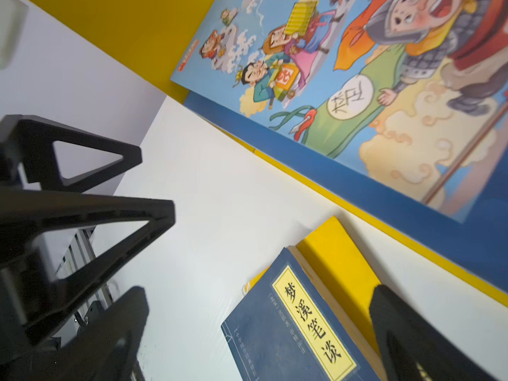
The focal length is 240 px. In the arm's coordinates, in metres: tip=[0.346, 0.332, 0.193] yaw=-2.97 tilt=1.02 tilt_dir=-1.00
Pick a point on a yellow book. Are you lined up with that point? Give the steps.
Yellow book: pixel (338, 261)
Going straight down, the gripper lands at: (354, 292)
Error right in the image ≈ -0.012 m
Error up in the image ≈ 0.026 m
Image right, in the arm's axes = (cos(yaw), sin(yaw)) = (cos(-2.97), sin(-2.97)) = (-0.985, -0.171)
Image up, in the arm's axes = (-sin(yaw), cos(yaw)) = (0.171, -0.985)
Move = error right * image right + error up * image up = -0.012 * (-0.985, -0.171) + 0.026 * (0.171, -0.985) = (0.016, -0.024) m
Target = tip + move = (0.346, 0.332) + (0.016, -0.024) = (0.362, 0.308) m
Length of the move = sqrt(0.016^2 + (-0.024)^2) = 0.029 m
Lined up (within 0.02 m)? 0.029 >= 0.02, so no
